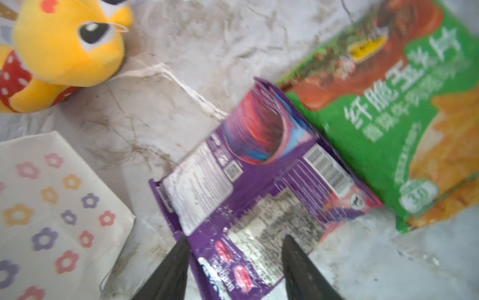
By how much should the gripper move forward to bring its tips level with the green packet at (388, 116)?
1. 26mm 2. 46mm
2
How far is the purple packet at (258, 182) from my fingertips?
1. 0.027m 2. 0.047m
2
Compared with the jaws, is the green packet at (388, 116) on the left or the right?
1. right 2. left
1
